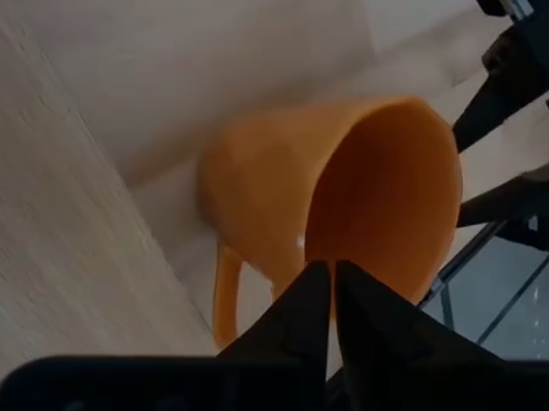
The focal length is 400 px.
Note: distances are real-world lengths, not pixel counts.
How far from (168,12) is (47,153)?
0.299 ft

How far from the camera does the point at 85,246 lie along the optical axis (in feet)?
0.460

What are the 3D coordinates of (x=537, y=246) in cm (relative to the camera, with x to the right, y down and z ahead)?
(43.2, 6.7, 62.5)

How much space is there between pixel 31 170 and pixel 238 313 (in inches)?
5.84

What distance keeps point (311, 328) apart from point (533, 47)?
16.1 centimetres

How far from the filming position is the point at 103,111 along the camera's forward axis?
175mm

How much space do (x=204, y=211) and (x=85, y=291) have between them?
8.1 cm

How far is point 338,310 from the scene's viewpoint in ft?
0.310

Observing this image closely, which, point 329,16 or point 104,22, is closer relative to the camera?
point 104,22

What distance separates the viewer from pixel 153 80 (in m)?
0.184

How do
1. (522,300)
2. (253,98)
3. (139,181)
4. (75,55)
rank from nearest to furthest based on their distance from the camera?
(75,55) < (139,181) < (253,98) < (522,300)

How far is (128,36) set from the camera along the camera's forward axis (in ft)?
0.570

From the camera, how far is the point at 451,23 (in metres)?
0.294

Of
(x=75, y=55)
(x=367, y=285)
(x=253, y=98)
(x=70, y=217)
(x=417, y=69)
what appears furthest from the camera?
(x=417, y=69)

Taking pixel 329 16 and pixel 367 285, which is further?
pixel 329 16

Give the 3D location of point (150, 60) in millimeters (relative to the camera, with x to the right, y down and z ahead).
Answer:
(-55, -65, 181)

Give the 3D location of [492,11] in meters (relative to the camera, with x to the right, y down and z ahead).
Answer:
(0.105, -0.094, 0.187)

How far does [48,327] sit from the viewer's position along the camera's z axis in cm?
13.9

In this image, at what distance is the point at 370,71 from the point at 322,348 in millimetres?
231

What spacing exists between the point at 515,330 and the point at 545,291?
0.443 meters

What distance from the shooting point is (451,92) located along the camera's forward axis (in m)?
0.312

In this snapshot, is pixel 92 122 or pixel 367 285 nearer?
pixel 367 285

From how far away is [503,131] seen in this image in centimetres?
37.0
